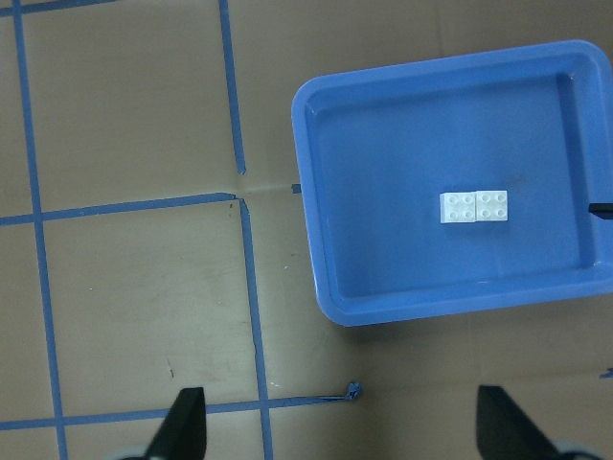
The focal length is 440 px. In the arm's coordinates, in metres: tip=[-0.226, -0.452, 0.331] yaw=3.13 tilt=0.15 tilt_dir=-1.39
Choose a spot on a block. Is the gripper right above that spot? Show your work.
Block: at (456, 205)
Going straight down, the gripper lands at: (332, 294)
Gap right in the picture: about 0.134 m
Gap up in the picture: about 0.092 m
Picture right, in the arm's axes = (cos(yaw), sin(yaw)) = (cos(3.13), sin(3.13)) = (-1.000, 0.012)
Picture up, in the arm's axes = (-sin(yaw), cos(yaw)) = (-0.012, -1.000)
Move = gap right * picture right + gap up * picture up = 0.134 * (-1.000, 0.012) + 0.092 * (-0.012, -1.000) = (-0.135, -0.090) m
Target = tip + move = (-0.226, -0.452) + (-0.135, -0.090) = (-0.361, -0.542) m
Length of the move = sqrt((-0.135)^2 + (-0.090)^2) = 0.162 m
Lined up (within 0.02 m)? 0.162 >= 0.02, so no
